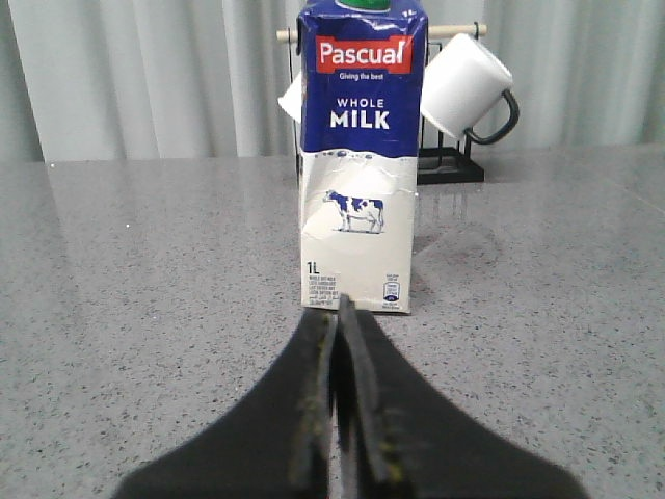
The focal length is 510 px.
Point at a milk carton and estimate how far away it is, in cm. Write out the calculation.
Pixel: (364, 47)
Opposite edges: (302, 155), (416, 155)
Span in the image = 416 - 302 = 114 px
Physical span ≈ 6.7 cm
Depth = focal length × physical span / span in the image = 510 × 6.7 / 114 = 30.0 cm
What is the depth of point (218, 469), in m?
0.058
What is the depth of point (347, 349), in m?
0.102
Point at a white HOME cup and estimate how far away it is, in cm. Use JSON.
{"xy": [464, 82], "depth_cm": 54.5}
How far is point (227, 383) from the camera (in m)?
0.287
